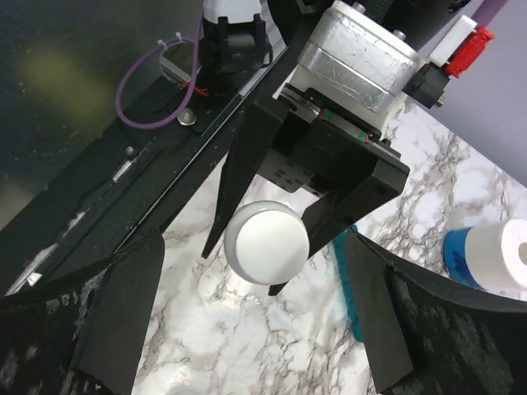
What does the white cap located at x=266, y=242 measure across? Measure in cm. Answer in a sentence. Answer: For the white cap located at x=266, y=242, the width is 4 cm.
